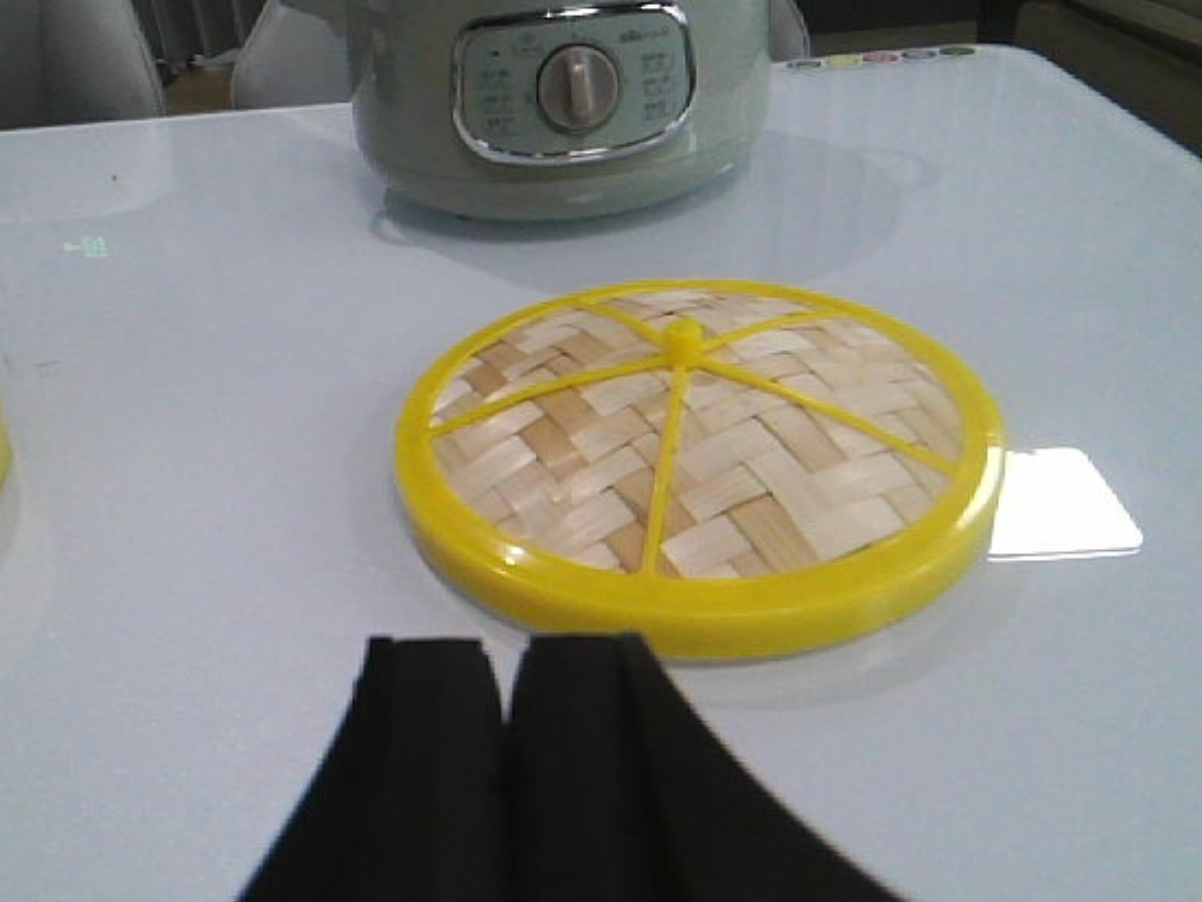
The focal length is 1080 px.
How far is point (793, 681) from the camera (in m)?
0.316
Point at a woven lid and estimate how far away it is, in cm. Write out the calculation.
Pixel: (780, 515)
Opposite edges: (399, 470), (1001, 470)
Size in the image = 1001 − 399 = 602 px
True size ≈ 20.4 cm
Depth = focal length × true size / size in the image = 1080 × 20.4 / 602 = 36.6 cm
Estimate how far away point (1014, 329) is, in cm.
47.3
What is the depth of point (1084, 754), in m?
0.287
